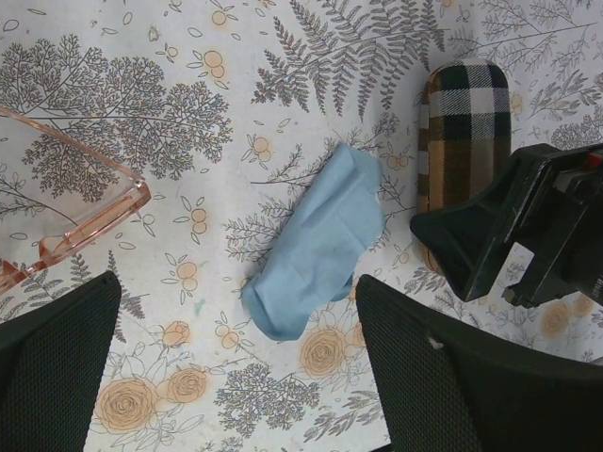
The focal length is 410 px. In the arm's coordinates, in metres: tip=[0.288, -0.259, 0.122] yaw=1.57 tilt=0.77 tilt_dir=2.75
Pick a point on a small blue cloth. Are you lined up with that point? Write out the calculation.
Small blue cloth: pixel (335, 223)
Where the gripper would land, going straight down: (178, 229)
Offset right in the image ≈ 0.111 m
Offset up in the image ≈ -0.002 m
Image right, in the arm's axes = (cos(yaw), sin(yaw)) = (cos(1.57), sin(1.57)) = (0.001, 1.000)
Image up, in the arm's axes = (-sin(yaw), cos(yaw)) = (-1.000, 0.001)
Move = offset right × image right + offset up × image up = 0.111 × (0.001, 1.000) + (-0.002) × (-1.000, 0.001) = (0.002, 0.111) m
Target = tip + move = (0.288, -0.259) + (0.002, 0.111) = (0.290, -0.148) m
Distance to move = √(0.002² + 0.111²) = 0.111 m
Lined up (within 0.02 m)? 0.111 ≥ 0.02, so no
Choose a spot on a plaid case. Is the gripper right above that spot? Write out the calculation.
Plaid case: pixel (466, 122)
Where the gripper would land, going straight down: (178, 229)
Offset right in the image ≈ 0.192 m
Offset up in the image ≈ 0.068 m
Image right, in the arm's axes = (cos(yaw), sin(yaw)) = (cos(1.57), sin(1.57)) = (0.001, 1.000)
Image up, in the arm's axes = (-sin(yaw), cos(yaw)) = (-1.000, 0.001)
Move = offset right × image right + offset up × image up = 0.192 × (0.001, 1.000) + 0.068 × (-1.000, 0.001) = (-0.068, 0.192) m
Target = tip + move = (0.288, -0.259) + (-0.068, 0.192) = (0.220, -0.067) m
Distance to move = √((-0.068)² + 0.192²) = 0.204 m
Lined up (within 0.02 m)? 0.204 ≥ 0.02, so no
